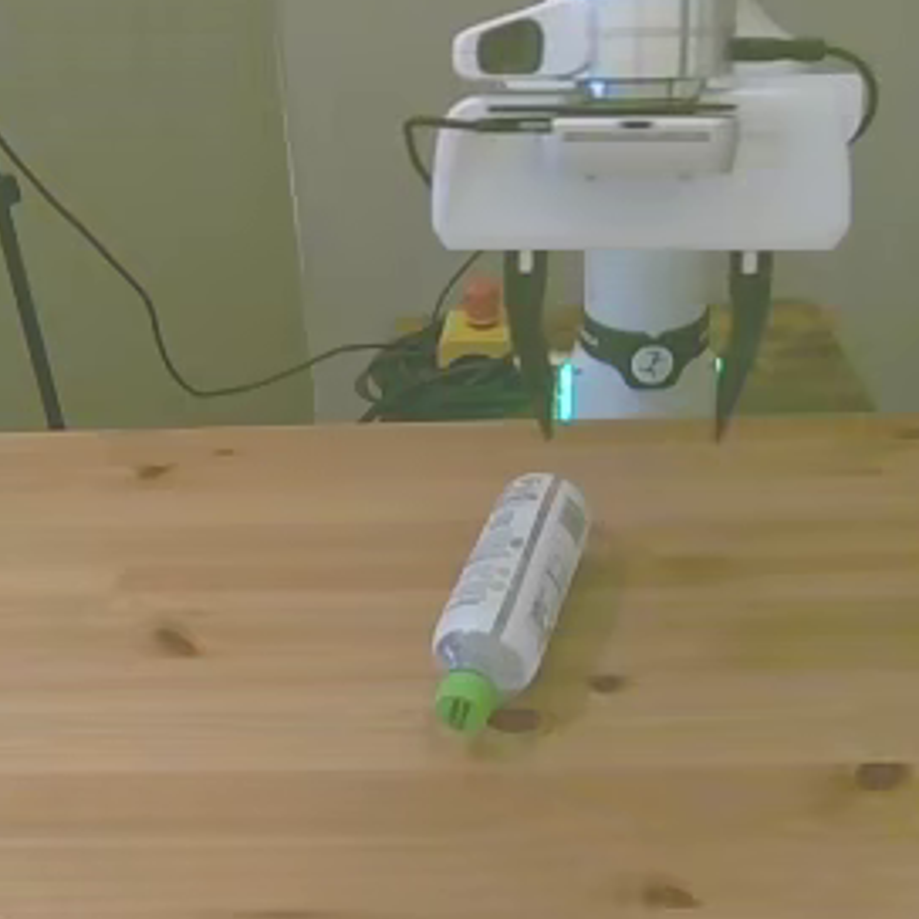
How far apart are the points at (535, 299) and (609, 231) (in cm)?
5.1
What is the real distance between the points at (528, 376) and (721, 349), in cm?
9.7
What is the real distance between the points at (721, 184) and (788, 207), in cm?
3.3
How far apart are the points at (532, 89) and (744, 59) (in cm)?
9.9
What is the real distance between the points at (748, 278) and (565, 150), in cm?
10.8
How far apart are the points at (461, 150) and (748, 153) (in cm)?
13.5
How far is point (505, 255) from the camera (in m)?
0.66
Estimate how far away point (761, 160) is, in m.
0.62
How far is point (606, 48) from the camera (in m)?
0.59
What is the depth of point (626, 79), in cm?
58.8
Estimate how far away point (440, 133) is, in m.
0.63
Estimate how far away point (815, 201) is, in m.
0.62
